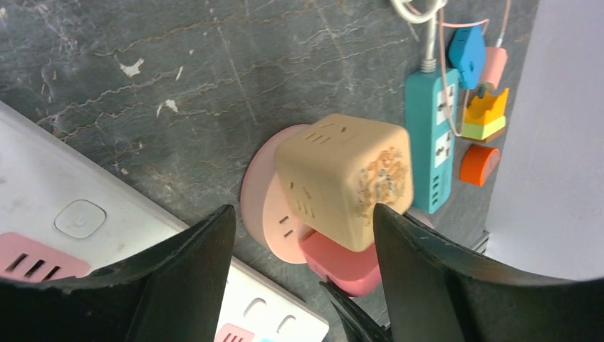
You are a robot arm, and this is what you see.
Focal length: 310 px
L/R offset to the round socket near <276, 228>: left by 0.7 inches
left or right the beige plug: right
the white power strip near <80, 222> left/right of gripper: left
